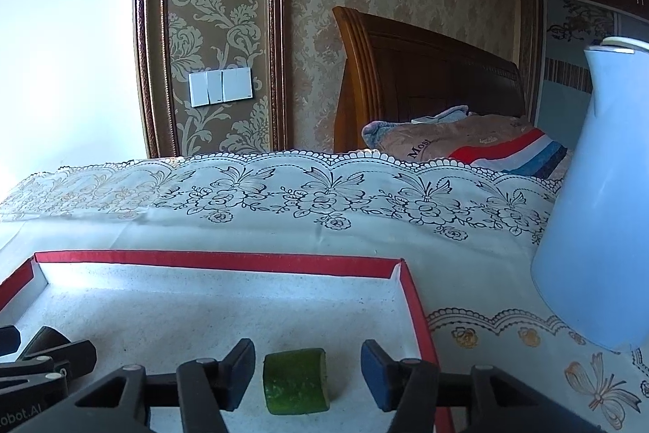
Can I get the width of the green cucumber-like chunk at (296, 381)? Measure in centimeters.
For the green cucumber-like chunk at (296, 381), the width is 2.9 cm.
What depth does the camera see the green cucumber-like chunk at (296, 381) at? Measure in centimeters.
Along the camera's viewing axis, the green cucumber-like chunk at (296, 381) is 14.7 cm out.
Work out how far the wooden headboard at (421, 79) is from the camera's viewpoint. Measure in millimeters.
Seen from the camera, the wooden headboard at (421, 79) lies at a depth of 1110 mm.
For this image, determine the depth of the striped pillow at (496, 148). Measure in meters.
Along the camera's viewing axis, the striped pillow at (496, 148) is 1.027 m out.
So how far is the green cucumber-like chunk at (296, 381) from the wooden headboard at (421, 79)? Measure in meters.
In the real scene, the green cucumber-like chunk at (296, 381) and the wooden headboard at (421, 79) are separated by 1.314 m, point to point.
